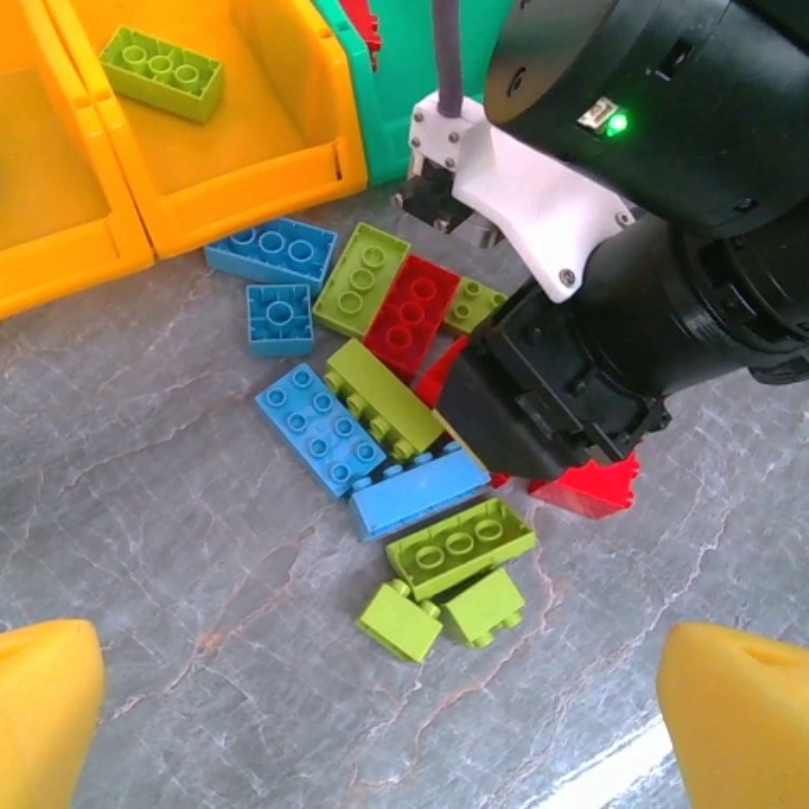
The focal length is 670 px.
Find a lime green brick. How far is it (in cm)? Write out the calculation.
Pixel: (376, 396)
Edge pixels: (333, 355), (425, 447)
Span in the image = √((425 − 333)² + (447 − 355)²) = 130 px
True span ≈ 6.2 cm
Depth = focal length × true span / span in the image = 670 × 6.2 / 130 = 32.0 cm
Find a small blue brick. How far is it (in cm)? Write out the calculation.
Pixel: (415, 492)
Edge pixels: (410, 469), (430, 514)
Span in the image = √((430 − 410)² + (514 − 469)²) = 49 px
True span ≈ 2.2 cm
Depth = focal length × true span / span in the image = 670 × 2.2 / 49 = 30.1 cm
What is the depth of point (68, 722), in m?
0.09
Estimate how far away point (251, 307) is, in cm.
33.6
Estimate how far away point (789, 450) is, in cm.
37.3
